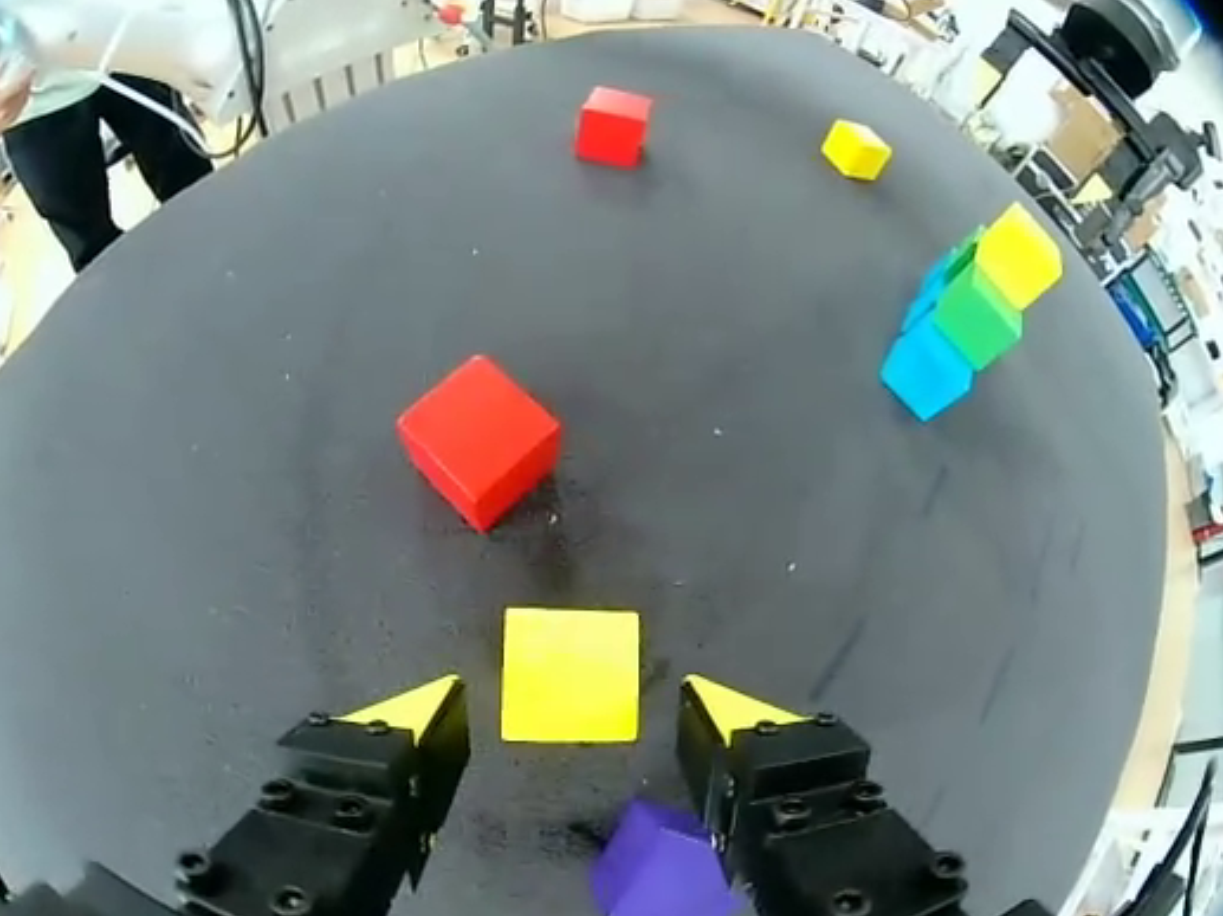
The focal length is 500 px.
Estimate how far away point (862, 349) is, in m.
0.186
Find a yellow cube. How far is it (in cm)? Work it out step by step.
Location: (573, 675)
Opposite edges: (502, 675), (639, 675)
Apparent size = 639 - 502 = 137 px
Actual size: about 3.0 cm
Distance = focal length * actual size / apparent size = 500 * 3.0 / 137 = 10.9 cm
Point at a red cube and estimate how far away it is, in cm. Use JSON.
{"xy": [479, 439], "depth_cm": 11.8}
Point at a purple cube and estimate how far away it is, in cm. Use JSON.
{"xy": [661, 869], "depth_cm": 9.2}
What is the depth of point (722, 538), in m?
0.151
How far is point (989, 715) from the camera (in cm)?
14.4
